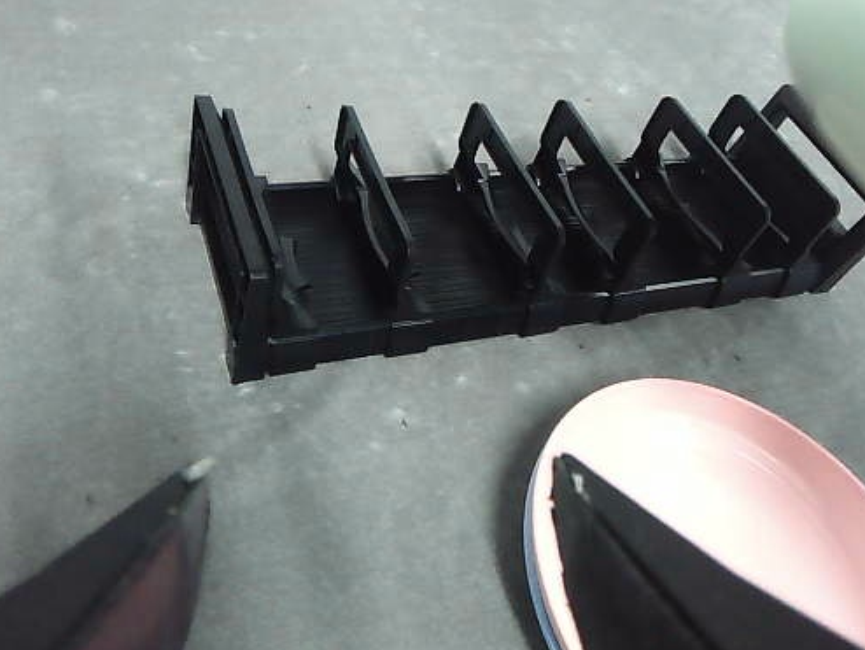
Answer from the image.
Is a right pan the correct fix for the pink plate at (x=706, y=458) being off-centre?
yes
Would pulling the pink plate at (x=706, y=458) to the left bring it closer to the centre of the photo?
yes
